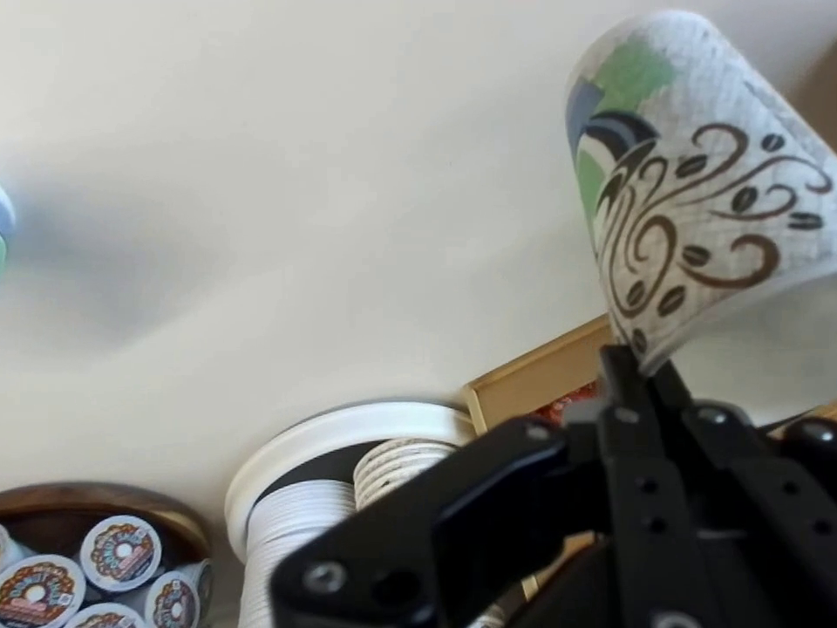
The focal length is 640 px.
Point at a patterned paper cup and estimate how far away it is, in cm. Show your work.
Location: (727, 225)
Opposite edges: (620, 341), (816, 135)
Span in the image = √((816 − 620)² + (341 − 135)²) = 284 px
Actual span ≈ 6.5 cm
Depth = focal length × actual span / span in the image = 640 × 6.5 / 284 = 14.6 cm
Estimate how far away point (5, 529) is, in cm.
40.9
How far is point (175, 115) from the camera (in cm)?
31.0
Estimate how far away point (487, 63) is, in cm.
33.4
